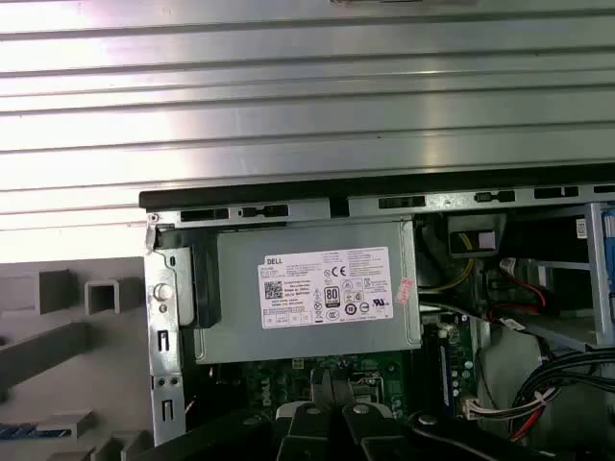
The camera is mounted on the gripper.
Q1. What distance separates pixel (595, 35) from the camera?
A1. approx. 39.3 cm

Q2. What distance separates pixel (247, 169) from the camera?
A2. approx. 38.3 cm

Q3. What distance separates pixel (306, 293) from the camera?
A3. approx. 22.4 cm

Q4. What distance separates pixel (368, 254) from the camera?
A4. approx. 22.5 cm

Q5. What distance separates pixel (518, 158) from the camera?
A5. approx. 38.9 cm

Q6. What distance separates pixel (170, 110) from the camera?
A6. approx. 38.4 cm

